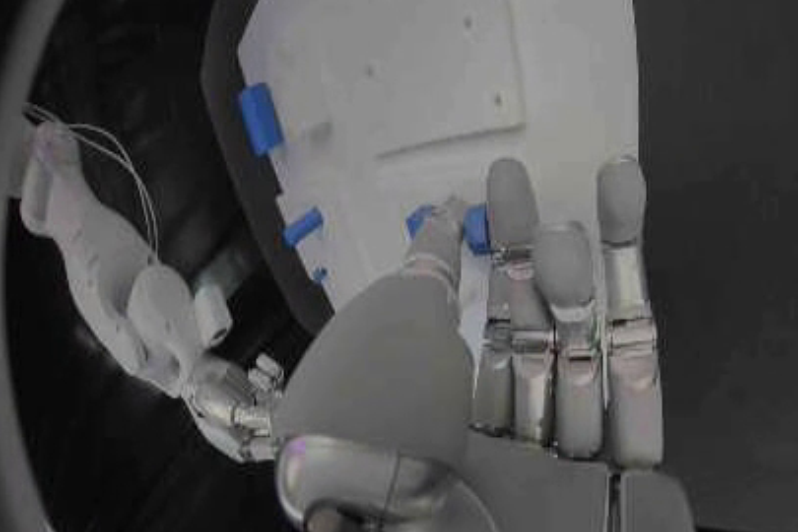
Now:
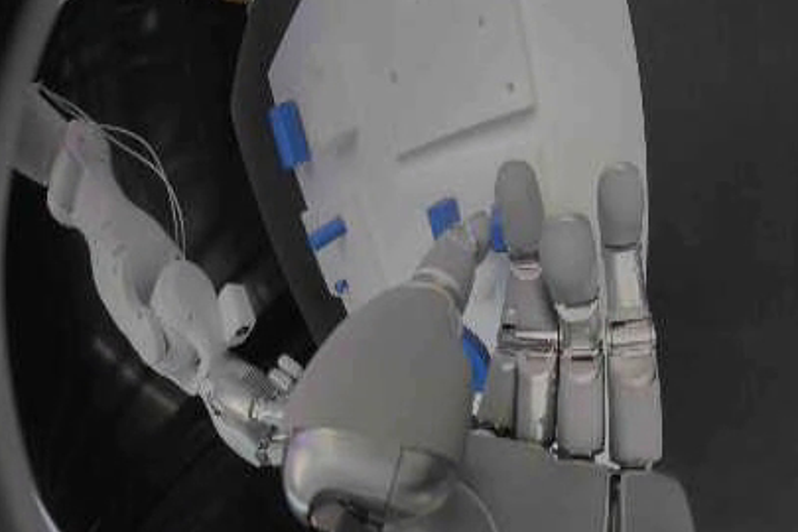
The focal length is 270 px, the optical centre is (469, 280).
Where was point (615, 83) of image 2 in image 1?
[613, 105]
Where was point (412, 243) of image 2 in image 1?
[395, 240]
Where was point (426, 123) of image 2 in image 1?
[407, 125]
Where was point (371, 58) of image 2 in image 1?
[346, 48]
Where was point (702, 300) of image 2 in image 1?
[681, 319]
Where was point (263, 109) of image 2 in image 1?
[233, 90]
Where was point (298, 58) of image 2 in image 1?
[268, 40]
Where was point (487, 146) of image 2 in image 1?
[472, 154]
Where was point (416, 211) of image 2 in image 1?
[398, 210]
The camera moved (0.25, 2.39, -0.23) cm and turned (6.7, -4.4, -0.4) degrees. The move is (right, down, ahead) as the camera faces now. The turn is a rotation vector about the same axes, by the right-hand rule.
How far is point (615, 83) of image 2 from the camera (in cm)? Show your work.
Match in image 1: (613, 105)
Lens distortion: too large to triangulate
Estimated depth ~ 10.0 cm
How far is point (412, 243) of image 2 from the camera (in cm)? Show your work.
Match in image 1: (395, 240)
Lens distortion: small
With the camera's turn undone = (395, 240) rotated by (-6.7, 4.4, 0.4) degrees = (418, 272)
Disparity in y = 272 - 243 = 29 px
Pixels from centre = 272 - 280 = -8 px
Depth = (focal length * move down - pixels from centre * move ahead) / disparity = (270 * 2.39 - (-8) * (-0.23)) / 29 = (645.3 - 1.84) / 29 = 643.46 / 29 = 22.2 cm
